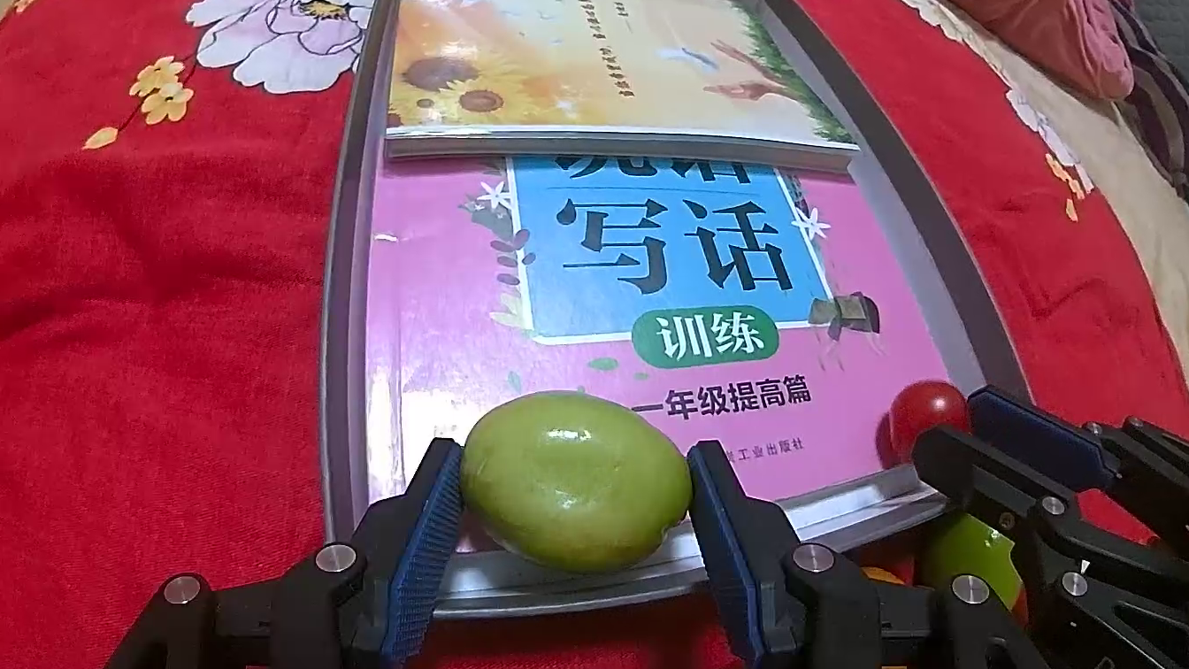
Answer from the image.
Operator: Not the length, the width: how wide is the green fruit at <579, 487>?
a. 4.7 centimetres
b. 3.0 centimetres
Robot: a
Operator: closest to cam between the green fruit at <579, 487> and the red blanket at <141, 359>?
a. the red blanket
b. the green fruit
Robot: b
